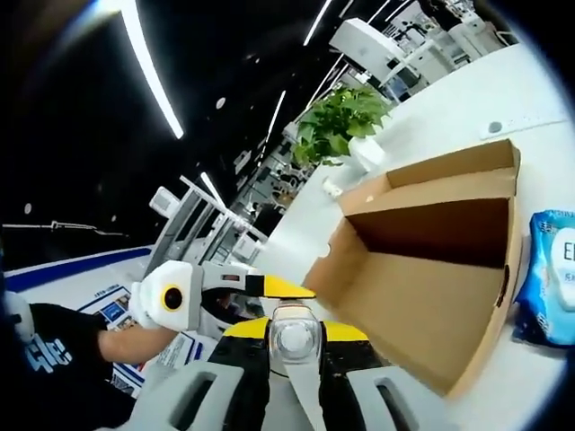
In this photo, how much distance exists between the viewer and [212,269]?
0.642 ft

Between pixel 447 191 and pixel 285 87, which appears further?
pixel 285 87

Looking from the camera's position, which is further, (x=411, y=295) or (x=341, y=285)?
(x=341, y=285)

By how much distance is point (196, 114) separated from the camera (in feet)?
7.559

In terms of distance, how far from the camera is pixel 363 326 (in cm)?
25.4

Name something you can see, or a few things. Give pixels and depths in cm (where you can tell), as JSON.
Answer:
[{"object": "blue soft pack", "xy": [550, 277]}, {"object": "potted plant", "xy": [341, 122], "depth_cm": 50.4}, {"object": "white counter", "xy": [449, 117]}, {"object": "box", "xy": [422, 287], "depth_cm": 20.5}]

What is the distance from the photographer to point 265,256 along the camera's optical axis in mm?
1277

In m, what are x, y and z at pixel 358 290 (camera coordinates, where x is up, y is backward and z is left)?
(-0.107, -0.320, -0.113)

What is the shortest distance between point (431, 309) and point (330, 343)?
18.0 cm

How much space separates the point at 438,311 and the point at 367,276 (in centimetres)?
16.4

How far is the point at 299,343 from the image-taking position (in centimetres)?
8.9

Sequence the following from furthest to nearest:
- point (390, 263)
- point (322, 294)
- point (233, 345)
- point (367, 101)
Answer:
1. point (367, 101)
2. point (322, 294)
3. point (390, 263)
4. point (233, 345)

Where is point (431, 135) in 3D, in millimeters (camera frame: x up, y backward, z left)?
(262, -368, -369)

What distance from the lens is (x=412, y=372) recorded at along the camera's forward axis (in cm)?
13.8

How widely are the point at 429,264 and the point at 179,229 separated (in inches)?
111.28

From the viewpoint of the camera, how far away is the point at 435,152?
12.82 inches

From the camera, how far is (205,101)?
2.254 m

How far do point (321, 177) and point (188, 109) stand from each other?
2368mm
